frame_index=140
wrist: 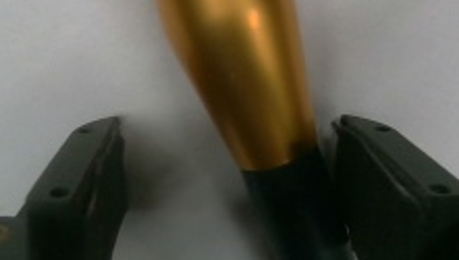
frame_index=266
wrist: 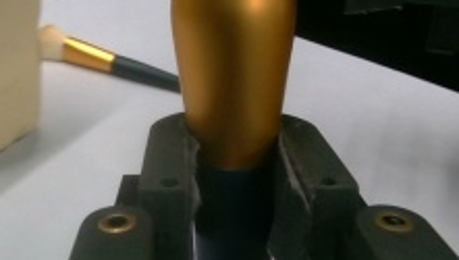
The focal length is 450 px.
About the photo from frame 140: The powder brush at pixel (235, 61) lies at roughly 7.1 cm from the camera.
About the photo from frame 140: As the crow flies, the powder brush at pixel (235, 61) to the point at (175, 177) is 4.5 cm.
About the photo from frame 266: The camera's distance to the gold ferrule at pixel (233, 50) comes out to 7.4 cm.
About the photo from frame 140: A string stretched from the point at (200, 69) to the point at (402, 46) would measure 5.6 cm.
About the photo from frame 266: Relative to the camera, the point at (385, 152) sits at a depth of 38.3 cm.
